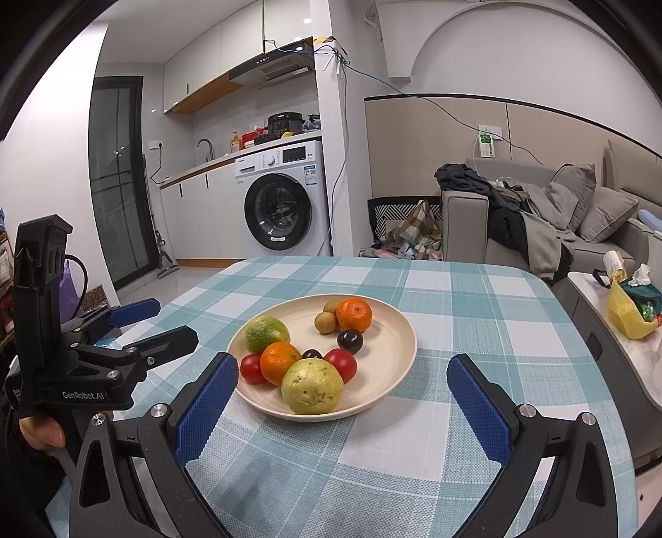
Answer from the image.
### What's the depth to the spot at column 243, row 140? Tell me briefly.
That's 1.77 m.

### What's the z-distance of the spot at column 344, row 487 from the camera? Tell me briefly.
Its depth is about 0.13 m.

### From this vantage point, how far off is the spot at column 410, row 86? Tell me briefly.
The camera is 1.36 m from the spot at column 410, row 86.

